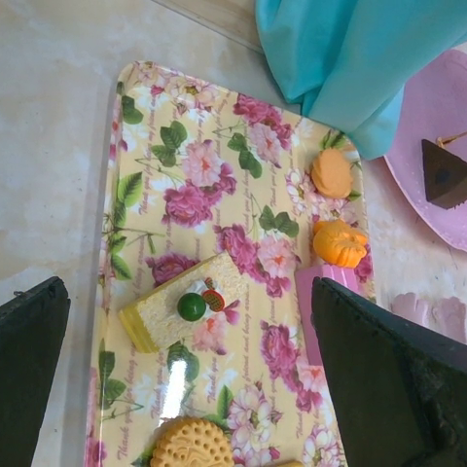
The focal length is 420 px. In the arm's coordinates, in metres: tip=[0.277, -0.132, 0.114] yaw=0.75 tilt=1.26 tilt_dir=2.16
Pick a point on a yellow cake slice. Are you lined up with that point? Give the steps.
Yellow cake slice: at (155, 325)
Spot straight below the gripper: (107, 321)
Error right in the picture ~ 0.016 m
Error up in the picture ~ -0.005 m
Picture right, in the arm's axes = (cos(yaw), sin(yaw)) = (cos(0.75), sin(0.75)) = (0.732, 0.682)
Picture up, in the arm's axes = (-sin(yaw), cos(yaw)) = (-0.682, 0.732)
Move = error right * picture right + error up * picture up = 0.016 * (0.732, 0.682) + (-0.005) * (-0.682, 0.732) = (0.015, 0.007) m
Target = tip + move = (0.277, -0.132) + (0.015, 0.007) = (0.292, -0.125) m
Distance to move = sqrt(0.015**2 + 0.007**2) = 0.017 m
Lined up (within 0.02 m)? 0.017 < 0.02, so yes
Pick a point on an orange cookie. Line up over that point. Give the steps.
Orange cookie: at (195, 445)
Spot straight below the gripper: (107, 321)
Error right in the picture ~ 0.051 m
Error up in the picture ~ -0.063 m
Picture right, in the arm's axes = (cos(yaw), sin(yaw)) = (cos(0.75), sin(0.75)) = (0.732, 0.682)
Picture up, in the arm's axes = (-sin(yaw), cos(yaw)) = (-0.682, 0.732)
Move = error right * picture right + error up * picture up = 0.051 * (0.732, 0.682) + (-0.063) * (-0.682, 0.732) = (0.080, -0.011) m
Target = tip + move = (0.277, -0.132) + (0.080, -0.011) = (0.357, -0.143) m
Distance to move = sqrt(0.080**2 + (-0.011)**2) = 0.081 m
Already lined up (within 0.02 m)? 0.081 >= 0.02, so no
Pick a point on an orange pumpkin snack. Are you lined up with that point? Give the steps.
Orange pumpkin snack: at (341, 240)
Spot straight below the gripper: (107, 321)
Error right in the picture ~ 0.152 m
Error up in the picture ~ 0.062 m
Picture right, in the arm's axes = (cos(yaw), sin(yaw)) = (cos(0.75), sin(0.75)) = (0.732, 0.682)
Picture up, in the arm's axes = (-sin(yaw), cos(yaw)) = (-0.682, 0.732)
Move = error right * picture right + error up * picture up = 0.152 * (0.732, 0.682) + 0.062 * (-0.682, 0.732) = (0.069, 0.149) m
Target = tip + move = (0.277, -0.132) + (0.069, 0.149) = (0.346, 0.017) m
Distance to move = sqrt(0.069**2 + 0.149**2) = 0.164 m
Lined up (within 0.02 m)? 0.164 >= 0.02, so no
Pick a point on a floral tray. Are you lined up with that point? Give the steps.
Floral tray: at (211, 192)
Spot straight below the gripper: (107, 321)
Error right in the picture ~ 0.066 m
Error up in the picture ~ 0.091 m
Picture right, in the arm's axes = (cos(yaw), sin(yaw)) = (cos(0.75), sin(0.75)) = (0.732, 0.682)
Picture up, in the arm's axes = (-sin(yaw), cos(yaw)) = (-0.682, 0.732)
Move = error right * picture right + error up * picture up = 0.066 * (0.732, 0.682) + 0.091 * (-0.682, 0.732) = (-0.014, 0.112) m
Target = tip + move = (0.277, -0.132) + (-0.014, 0.112) = (0.263, -0.020) m
Distance to move = sqrt((-0.014)**2 + 0.112**2) = 0.113 m
Lined up (within 0.02 m)? 0.113 >= 0.02, so no
